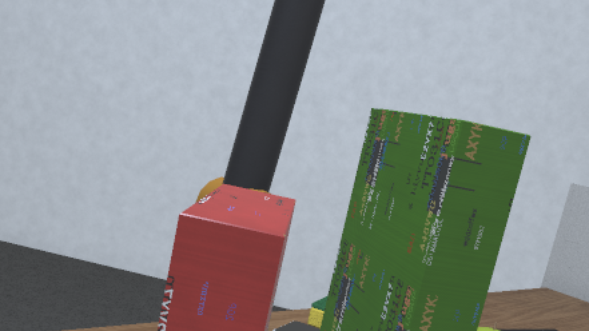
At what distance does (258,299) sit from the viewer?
1.197ft

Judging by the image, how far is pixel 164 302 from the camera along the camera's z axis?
367 mm

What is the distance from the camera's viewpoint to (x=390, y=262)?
1.793 ft

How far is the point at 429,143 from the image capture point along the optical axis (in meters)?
0.52

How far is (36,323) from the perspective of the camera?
8.321ft

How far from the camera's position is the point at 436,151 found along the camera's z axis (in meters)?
0.51

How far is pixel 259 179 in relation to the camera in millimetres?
574
